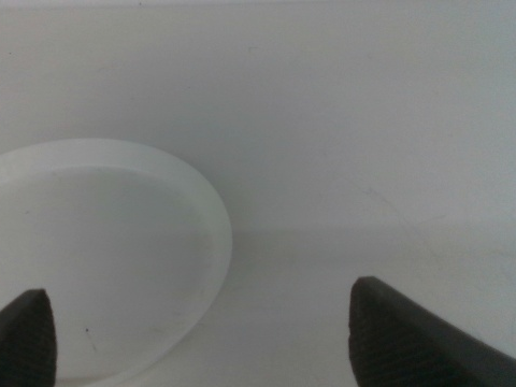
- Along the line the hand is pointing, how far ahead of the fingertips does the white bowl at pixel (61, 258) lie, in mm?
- 149 millimetres
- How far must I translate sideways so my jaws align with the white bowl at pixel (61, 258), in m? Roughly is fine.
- left by 0.08 metres
